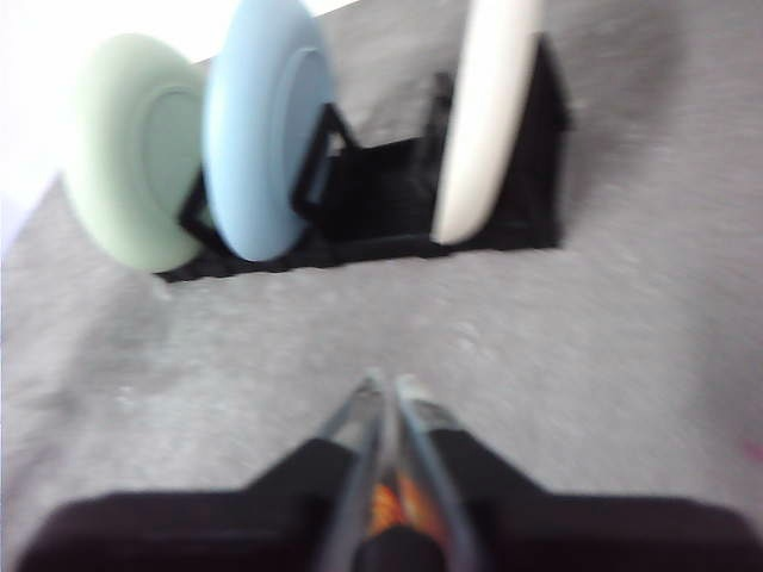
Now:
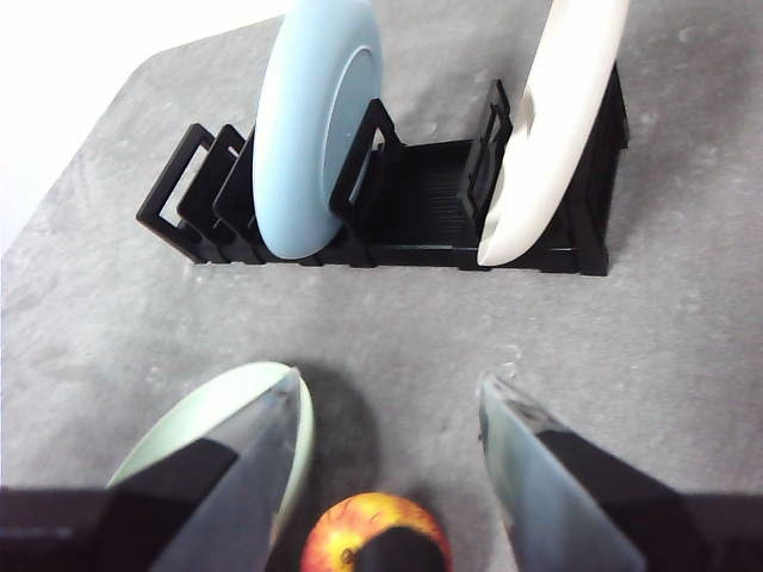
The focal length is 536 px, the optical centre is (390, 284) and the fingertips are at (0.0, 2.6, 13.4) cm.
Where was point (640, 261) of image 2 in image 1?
[583, 233]
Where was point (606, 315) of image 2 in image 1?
[554, 285]
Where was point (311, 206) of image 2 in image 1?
[270, 207]
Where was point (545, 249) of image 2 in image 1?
[499, 229]
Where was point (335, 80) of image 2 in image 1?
[279, 78]
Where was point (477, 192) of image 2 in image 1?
[430, 179]
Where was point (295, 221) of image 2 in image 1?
[253, 218]
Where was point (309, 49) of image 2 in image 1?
[251, 47]
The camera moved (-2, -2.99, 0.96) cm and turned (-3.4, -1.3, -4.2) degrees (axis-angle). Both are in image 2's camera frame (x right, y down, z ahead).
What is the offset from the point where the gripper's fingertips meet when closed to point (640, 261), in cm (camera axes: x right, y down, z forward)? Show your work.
Same point in image 1: (583, 233)
Lens distortion: small
Without the rotation = (583, 233) rotated by (3.4, 1.3, 4.2) degrees = (603, 215)
Disparity in y = 215 − 261 = -46 px
Pixels from centre = 215 − 284 = -69 px
Depth = (focal length × move down − pixels from centre × move ahead) / disparity = (536 × (-2.99) − (-69) × 0.96) / (-46) = (-1602.64 − (-66.24)) / (-46) = -1536.4 / (-46) = 33.4 cm
Right of the camera = (x − centre x) × depth / focal length = (640 − 390) × 33.4 / 536 = 15.6 cm
Down from the camera = (y − centre y) × depth / focal length = (261 − 284) × 33.4 / 536 = -1.4 cm
Offset = (right, down, depth) − fingertips = (15.6, -1.4, 33.4) − (0.0, 2.6, 13.4) = (15.6, -4.0, 20.0) cm
Would closing now pinch that exact spot? no
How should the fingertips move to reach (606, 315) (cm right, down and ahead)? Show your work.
Same point in image 1: (554, 285)
Lens distortion: small
Without the rotation = (554, 285) rotated by (3.4, 1.3, 4.2) degrees = (568, 266)
Disparity in y = 266 − 315 = -49 px
Pixels from centre = 266 − 284 = -18 px
Depth = (focal length × move down − pixels from centre × move ahead) / disparity = (536 × (-2.99) − (-18) × 0.96) / (-49) = (-1602.64 − (-17.28)) / (-49) = -1585.36 / (-49) = 32.4 cm
Right of the camera = (x − centre x) × depth / focal length = (606 − 390) × 32.4 / 536 = 13.1 cm
Down from the camera = (y − centre y) × depth / focal length = (315 − 284) × 32.4 / 536 = 1.9 cm
Offset = (right, down, depth) − fingertips = (13.1, 1.9, 32.4) − (0.0, 2.6, 13.4) = (13.1, -0.7, 19.0) cm
Would closing now pinch that exact spot? no
